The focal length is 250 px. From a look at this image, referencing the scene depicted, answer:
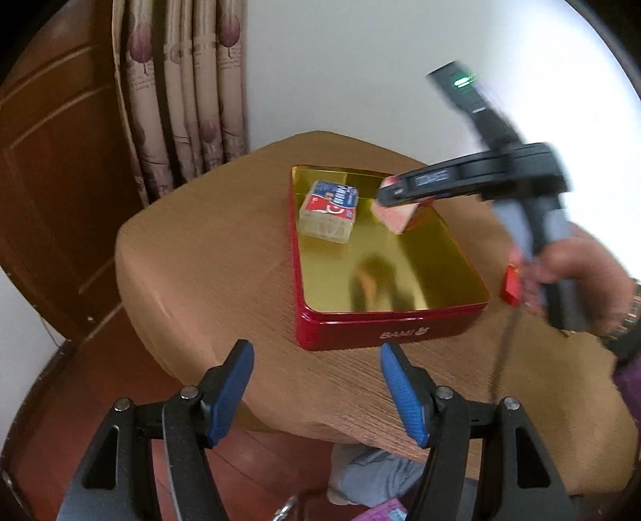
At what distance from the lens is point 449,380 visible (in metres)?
0.21

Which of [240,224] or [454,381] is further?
[240,224]

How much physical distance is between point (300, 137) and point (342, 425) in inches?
24.45

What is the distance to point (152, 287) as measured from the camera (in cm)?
23.9

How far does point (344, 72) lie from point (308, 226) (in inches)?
21.71

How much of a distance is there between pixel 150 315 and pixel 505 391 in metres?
0.45

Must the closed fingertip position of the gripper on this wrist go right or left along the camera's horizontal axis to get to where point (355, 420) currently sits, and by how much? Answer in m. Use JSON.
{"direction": "right", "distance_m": 0.029}

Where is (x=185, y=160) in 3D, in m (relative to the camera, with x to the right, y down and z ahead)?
(-0.426, -0.363, 0.643)

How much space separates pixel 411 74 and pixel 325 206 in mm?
503

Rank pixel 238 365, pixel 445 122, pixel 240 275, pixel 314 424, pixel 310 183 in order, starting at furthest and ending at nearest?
1. pixel 445 122
2. pixel 310 183
3. pixel 240 275
4. pixel 314 424
5. pixel 238 365

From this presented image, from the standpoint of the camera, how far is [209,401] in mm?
68

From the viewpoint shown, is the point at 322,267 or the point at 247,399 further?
the point at 322,267

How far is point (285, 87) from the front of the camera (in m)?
0.60

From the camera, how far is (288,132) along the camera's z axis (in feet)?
2.30

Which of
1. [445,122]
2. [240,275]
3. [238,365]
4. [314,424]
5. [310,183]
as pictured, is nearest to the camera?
[238,365]

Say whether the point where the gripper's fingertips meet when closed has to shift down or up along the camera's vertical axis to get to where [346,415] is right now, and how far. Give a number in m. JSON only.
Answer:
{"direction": "down", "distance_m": 0.078}

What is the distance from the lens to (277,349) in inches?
8.11

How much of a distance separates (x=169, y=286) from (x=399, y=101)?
2.109 feet

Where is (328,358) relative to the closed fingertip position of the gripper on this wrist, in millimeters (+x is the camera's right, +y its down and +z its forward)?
(9, 38, 74)

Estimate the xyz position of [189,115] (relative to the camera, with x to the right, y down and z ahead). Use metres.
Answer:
(-0.396, -0.486, 0.563)

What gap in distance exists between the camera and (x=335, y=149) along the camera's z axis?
20.66 inches

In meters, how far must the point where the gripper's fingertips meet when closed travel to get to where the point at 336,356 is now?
0.09

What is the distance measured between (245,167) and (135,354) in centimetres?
77.5

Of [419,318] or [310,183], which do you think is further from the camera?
[310,183]

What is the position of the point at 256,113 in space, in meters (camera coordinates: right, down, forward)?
(-0.218, -0.559, 0.706)

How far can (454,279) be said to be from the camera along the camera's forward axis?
0.24 m

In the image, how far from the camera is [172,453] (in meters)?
0.04
